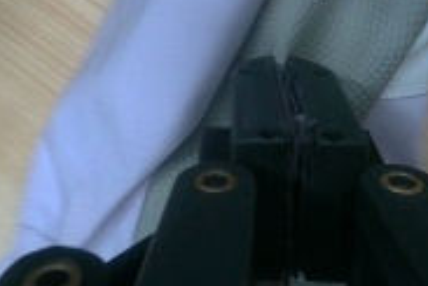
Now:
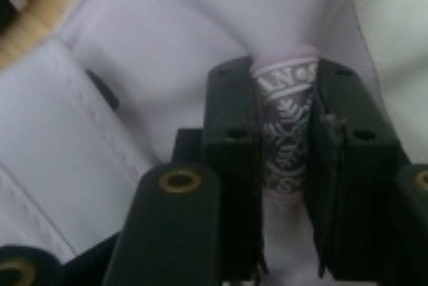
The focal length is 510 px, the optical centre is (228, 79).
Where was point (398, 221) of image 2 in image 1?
on the gripper
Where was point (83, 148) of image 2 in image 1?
out of view
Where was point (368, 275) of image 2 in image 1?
on the gripper
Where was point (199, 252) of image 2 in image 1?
on the gripper
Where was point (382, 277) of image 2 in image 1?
on the gripper
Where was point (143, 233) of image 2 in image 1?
on the gripper
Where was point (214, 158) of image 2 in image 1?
on the gripper
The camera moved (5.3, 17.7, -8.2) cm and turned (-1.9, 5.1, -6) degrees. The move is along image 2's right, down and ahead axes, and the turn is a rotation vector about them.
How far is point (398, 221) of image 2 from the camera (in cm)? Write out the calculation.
Match in image 1: it moves with the camera, so can't triangulate
Depth ≈ 7.0 cm
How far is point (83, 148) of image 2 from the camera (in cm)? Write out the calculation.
Match in image 1: out of view, so can't triangulate
Depth ≈ 10.4 cm
